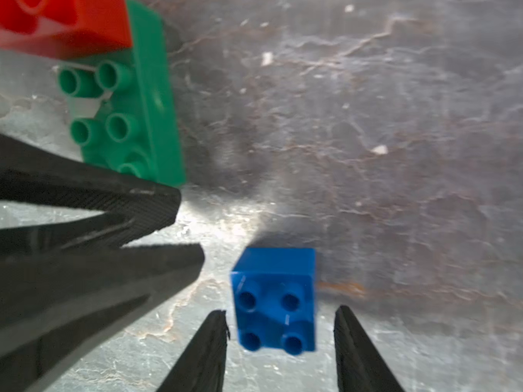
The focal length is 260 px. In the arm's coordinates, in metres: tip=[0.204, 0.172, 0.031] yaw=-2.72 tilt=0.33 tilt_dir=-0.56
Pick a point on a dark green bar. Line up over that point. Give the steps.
Dark green bar: at (149, 99)
Where the gripper would land: (280, 329)
Offset right in the picture ≈ -0.048 m
Offset up in the picture ≈ 0.078 m
Picture right, in the arm's axes = (cos(yaw), sin(yaw)) = (cos(-2.72), sin(-2.72)) = (-0.912, -0.409)
Picture up, in the arm's axes = (-sin(yaw), cos(yaw)) = (0.409, -0.912)
Move = offset right * picture right + offset up * picture up = -0.048 * (-0.912, -0.409) + 0.078 * (0.409, -0.912) = (0.076, -0.052) m
Target = tip + move = (0.204, 0.172) + (0.076, -0.052) = (0.280, 0.120) m
Length of the move = sqrt(0.076^2 + (-0.052)^2) = 0.092 m
Already lined up (within 0.02 m)? 0.092 >= 0.02, so no
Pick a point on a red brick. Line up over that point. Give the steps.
Red brick: at (53, 7)
Where the gripper would land: (280, 329)
Offset right in the picture ≈ -0.056 m
Offset up in the picture ≈ 0.096 m
Picture right, in the arm's axes = (cos(yaw), sin(yaw)) = (cos(-2.72), sin(-2.72)) = (-0.912, -0.409)
Picture up, in the arm's axes = (-sin(yaw), cos(yaw)) = (0.409, -0.912)
Move = offset right * picture right + offset up * picture up = -0.056 * (-0.912, -0.409) + 0.096 * (0.409, -0.912) = (0.090, -0.065) m
Target = tip + move = (0.204, 0.172) + (0.090, -0.065) = (0.294, 0.107) m
Length of the move = sqrt(0.090^2 + (-0.065)^2) = 0.111 m
Already lined up (within 0.02 m)? 0.111 >= 0.02, so no
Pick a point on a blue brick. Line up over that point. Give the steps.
Blue brick: at (273, 299)
Where the gripper would land: (280, 329)
Offset right in the picture ≈ -0.003 m
Offset up in the picture ≈ 0.010 m
Picture right, in the arm's axes = (cos(yaw), sin(yaw)) = (cos(-2.72), sin(-2.72)) = (-0.912, -0.409)
Picture up, in the arm's axes = (-sin(yaw), cos(yaw)) = (0.409, -0.912)
Move = offset right * picture right + offset up * picture up = -0.003 * (-0.912, -0.409) + 0.010 * (0.409, -0.912) = (0.007, -0.008) m
Target = tip + move = (0.204, 0.172) + (0.007, -0.008) = (0.211, 0.164) m
Length of the move = sqrt(0.007^2 + (-0.008)^2) = 0.011 m
Already lined up (within 0.02 m)? 0.011 < 0.02, so yes
